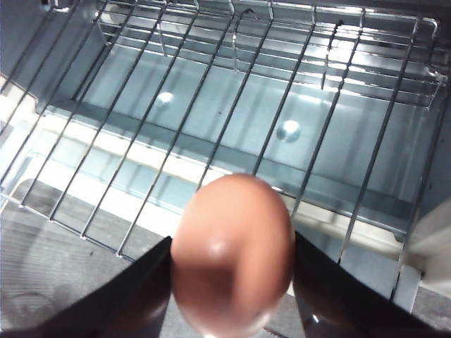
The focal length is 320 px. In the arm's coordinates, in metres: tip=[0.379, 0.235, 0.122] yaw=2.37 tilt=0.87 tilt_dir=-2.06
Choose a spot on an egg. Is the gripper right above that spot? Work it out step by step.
Egg: pixel (232, 253)
Where the gripper would land: (233, 244)
Offset right in the picture ≈ 0.008 m
Offset up in the picture ≈ -0.010 m
Picture right, in the arm's axes = (cos(yaw), sin(yaw)) = (cos(2.37), sin(2.37)) = (-0.717, 0.697)
Picture up, in the arm's axes = (-sin(yaw), cos(yaw)) = (-0.697, -0.717)
Move = offset right * picture right + offset up * picture up = 0.008 * (-0.717, 0.697) + (-0.010) * (-0.697, -0.717) = (0.001, 0.013) m
Goal = tip + move = (0.379, 0.235) + (0.001, 0.013) = (0.380, 0.248) m
Distance to move = sqrt(0.001^2 + 0.013^2) = 0.013 m
Lined up (within 0.02 m)? 0.013 < 0.02, so yes
